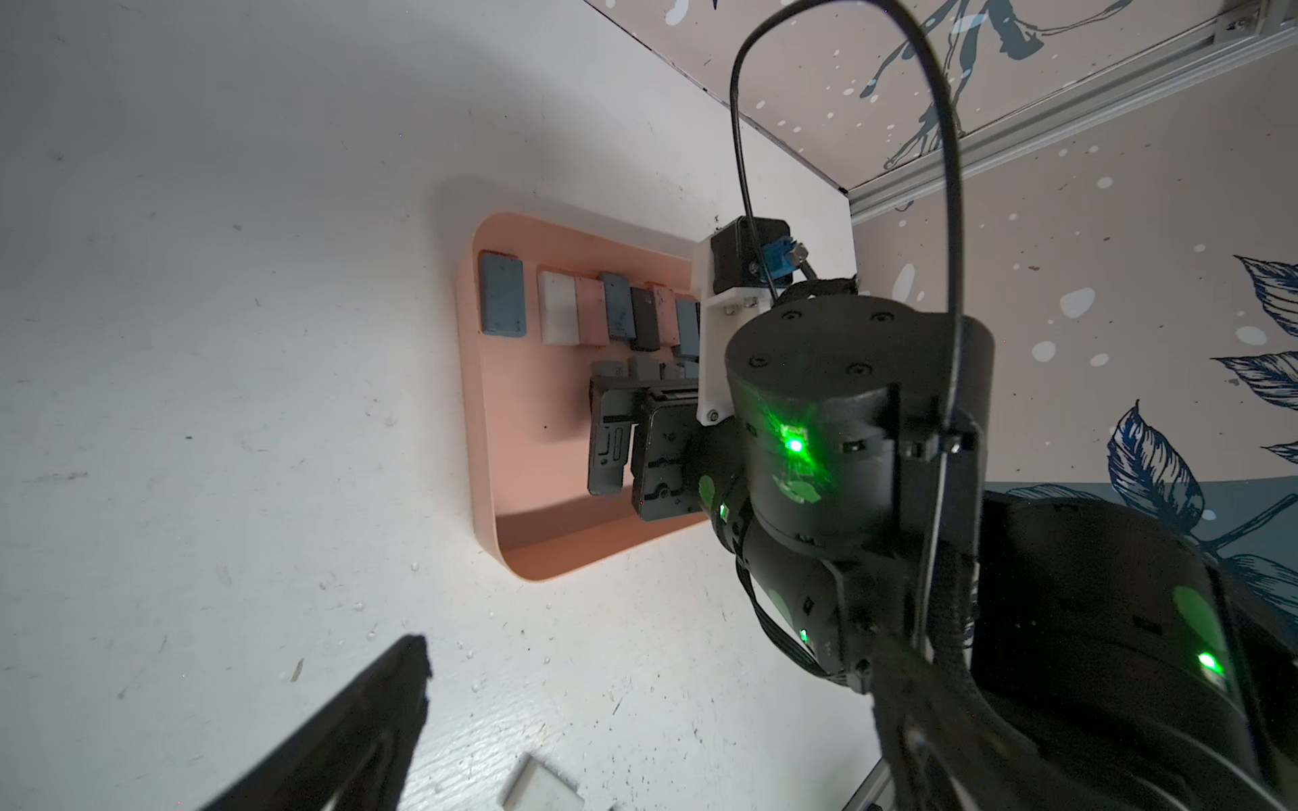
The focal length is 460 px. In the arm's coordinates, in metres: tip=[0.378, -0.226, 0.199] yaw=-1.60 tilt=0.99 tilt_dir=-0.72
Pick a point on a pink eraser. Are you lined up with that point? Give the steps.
Pink eraser: pixel (664, 299)
Where the gripper would land if lowered vertically: (385, 573)
Error right in the image ≈ 0.177 m
Error up in the image ≈ 0.184 m
Image right, in the arm's axes = (cos(yaw), sin(yaw)) = (cos(-1.60), sin(-1.60)) = (-0.029, -1.000)
Image up, in the arm's axes = (-sin(yaw), cos(yaw)) = (1.000, -0.029)
Move = error right × image right + error up × image up = 0.177 × (-0.029, -1.000) + 0.184 × (1.000, -0.029) = (0.179, -0.182) m
New position = tip + move = (0.378, -0.226) + (0.179, -0.182) = (0.557, -0.408) m
Length of the move = √(0.179² + (-0.182)²) = 0.255 m
Lined up (within 0.02 m)? 0.255 ≥ 0.02, so no
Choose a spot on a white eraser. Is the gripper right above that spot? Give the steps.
White eraser: pixel (556, 285)
Where the gripper would land if lowered vertically: (385, 573)
Error right in the image ≈ 0.077 m
Error up in the image ≈ 0.162 m
Image right, in the arm's axes = (cos(yaw), sin(yaw)) = (cos(-1.60), sin(-1.60)) = (-0.029, -1.000)
Image up, in the arm's axes = (-sin(yaw), cos(yaw)) = (1.000, -0.029)
Move = error right × image right + error up × image up = 0.077 × (-0.029, -1.000) + 0.162 × (1.000, -0.029) = (0.160, -0.082) m
New position = tip + move = (0.378, -0.226) + (0.160, -0.082) = (0.538, -0.308) m
Length of the move = √(0.160² + (-0.082)²) = 0.180 m
Lined up (within 0.02 m)? 0.180 ≥ 0.02, so no
